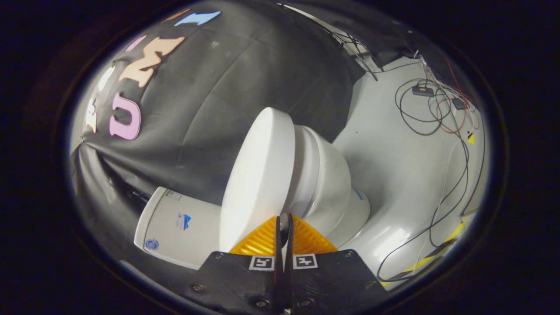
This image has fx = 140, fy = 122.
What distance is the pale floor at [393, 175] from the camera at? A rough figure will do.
46 cm.
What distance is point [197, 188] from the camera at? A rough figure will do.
77 cm.
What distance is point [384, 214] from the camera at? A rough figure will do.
41 cm.
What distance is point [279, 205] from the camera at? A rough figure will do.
14 cm.
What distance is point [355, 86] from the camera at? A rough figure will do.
83 cm.
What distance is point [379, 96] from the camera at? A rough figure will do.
62 cm.
